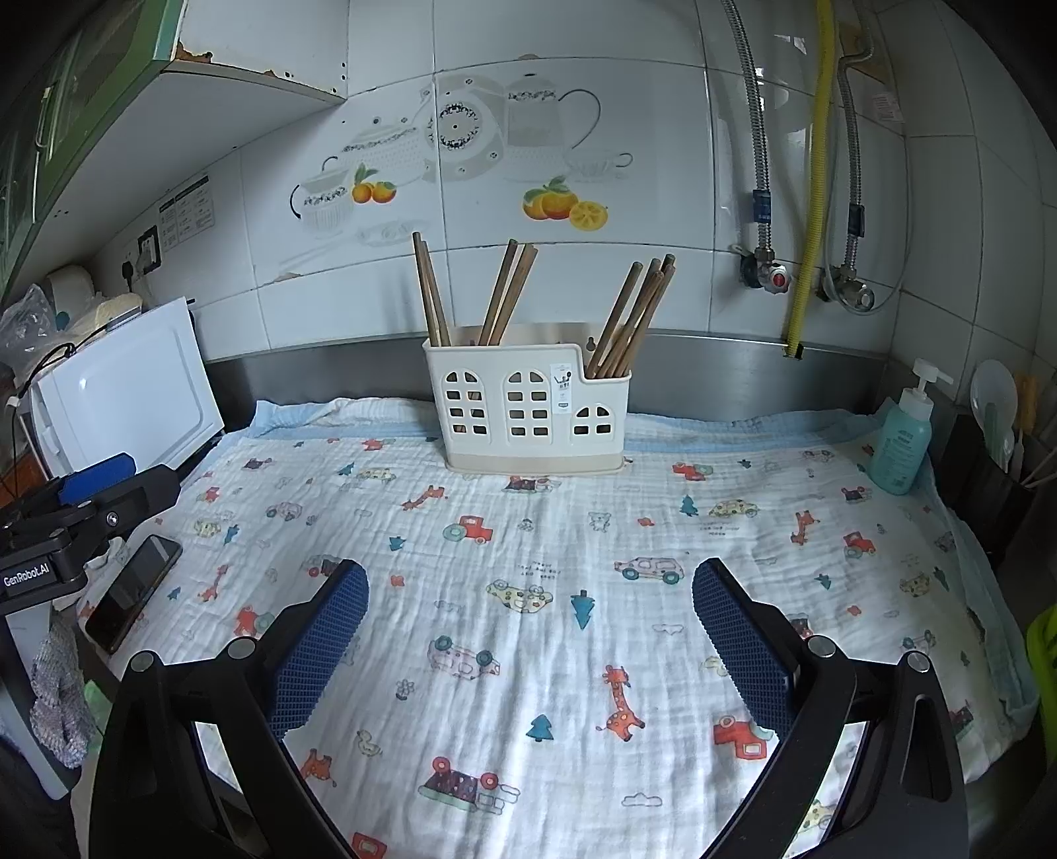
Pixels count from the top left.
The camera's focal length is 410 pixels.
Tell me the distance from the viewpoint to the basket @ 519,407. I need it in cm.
I'd estimate 38.2 centimeters.
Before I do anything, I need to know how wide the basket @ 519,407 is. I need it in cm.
Roughly 18.6 centimeters.
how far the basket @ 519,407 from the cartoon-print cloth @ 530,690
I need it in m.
Somewhere around 0.248 meters.
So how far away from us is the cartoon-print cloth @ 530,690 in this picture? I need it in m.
It's about 0.225 meters away.
